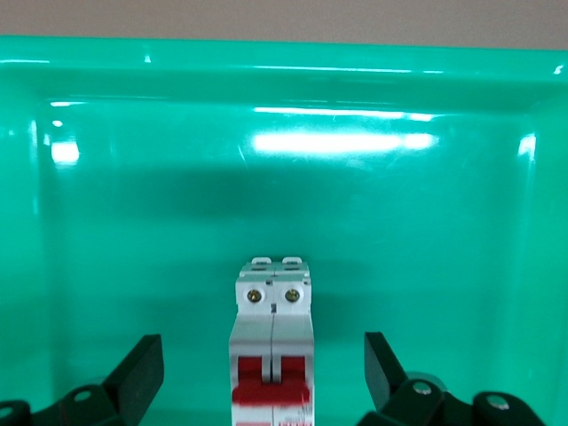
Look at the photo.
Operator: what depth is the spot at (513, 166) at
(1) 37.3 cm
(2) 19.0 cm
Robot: 2
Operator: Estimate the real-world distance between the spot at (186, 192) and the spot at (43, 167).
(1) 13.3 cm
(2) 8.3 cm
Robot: 2
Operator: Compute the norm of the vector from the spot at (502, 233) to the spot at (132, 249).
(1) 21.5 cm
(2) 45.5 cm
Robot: 1
